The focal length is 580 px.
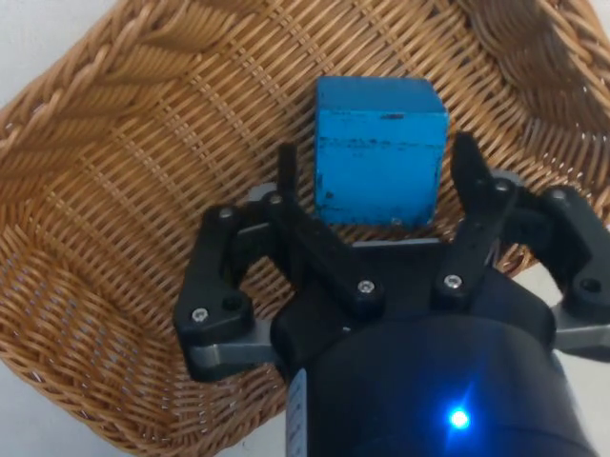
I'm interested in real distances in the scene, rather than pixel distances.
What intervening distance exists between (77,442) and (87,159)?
8.78 inches

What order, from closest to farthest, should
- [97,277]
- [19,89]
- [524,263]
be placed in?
[524,263] < [19,89] < [97,277]

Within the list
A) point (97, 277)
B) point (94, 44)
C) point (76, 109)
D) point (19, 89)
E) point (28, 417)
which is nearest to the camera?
point (94, 44)

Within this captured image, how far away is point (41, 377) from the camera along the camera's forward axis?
294mm

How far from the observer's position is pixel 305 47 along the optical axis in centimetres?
26.0

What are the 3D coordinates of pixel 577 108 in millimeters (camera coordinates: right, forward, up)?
(109, 237, 53)

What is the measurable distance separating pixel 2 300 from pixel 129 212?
0.07 meters

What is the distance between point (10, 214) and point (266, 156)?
0.13m

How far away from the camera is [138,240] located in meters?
0.31

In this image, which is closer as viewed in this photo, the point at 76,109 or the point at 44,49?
the point at 76,109

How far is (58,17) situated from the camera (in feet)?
0.89

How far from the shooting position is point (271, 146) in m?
0.28

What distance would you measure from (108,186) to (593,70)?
0.22 meters

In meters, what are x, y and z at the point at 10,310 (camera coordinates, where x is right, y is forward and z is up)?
(-0.147, 0.289, -0.036)

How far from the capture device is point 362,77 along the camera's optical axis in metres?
0.24

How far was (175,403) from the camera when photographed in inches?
13.03

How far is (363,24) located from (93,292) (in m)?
0.20

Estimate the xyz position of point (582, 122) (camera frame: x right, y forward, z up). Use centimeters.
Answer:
(11.3, 23.9, 4.8)

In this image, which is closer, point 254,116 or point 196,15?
point 196,15

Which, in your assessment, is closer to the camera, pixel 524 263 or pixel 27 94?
pixel 27 94

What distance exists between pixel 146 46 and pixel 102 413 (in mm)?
187

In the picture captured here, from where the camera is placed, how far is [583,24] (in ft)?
0.69

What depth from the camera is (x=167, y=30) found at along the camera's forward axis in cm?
22.1
